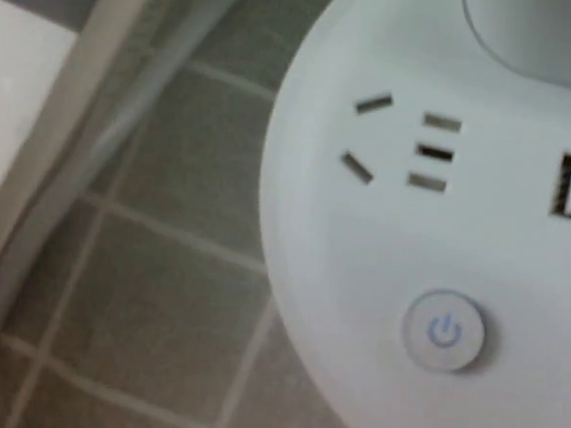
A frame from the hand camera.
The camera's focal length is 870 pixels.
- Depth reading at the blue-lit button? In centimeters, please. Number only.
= 16.9
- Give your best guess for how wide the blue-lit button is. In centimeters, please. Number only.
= 1.6
